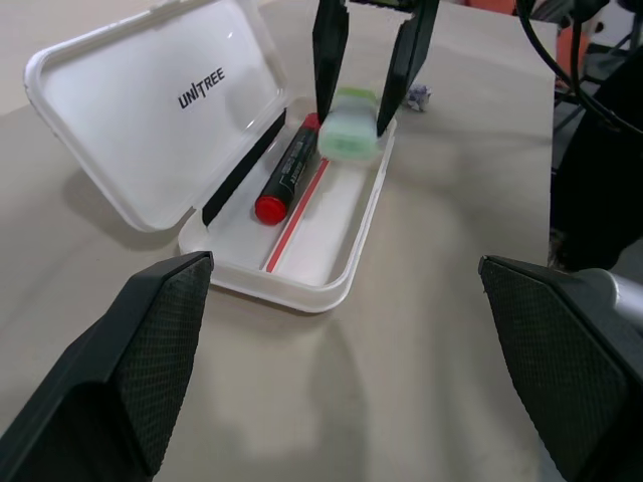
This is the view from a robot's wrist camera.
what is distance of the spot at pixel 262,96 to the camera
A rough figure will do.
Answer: 30 cm.
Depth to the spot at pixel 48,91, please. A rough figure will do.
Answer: 15 cm.
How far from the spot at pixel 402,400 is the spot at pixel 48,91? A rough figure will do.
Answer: 19 cm.
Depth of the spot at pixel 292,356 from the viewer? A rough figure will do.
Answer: 18 cm.
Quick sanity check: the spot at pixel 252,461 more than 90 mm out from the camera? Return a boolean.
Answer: True
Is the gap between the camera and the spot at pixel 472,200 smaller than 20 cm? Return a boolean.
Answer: False
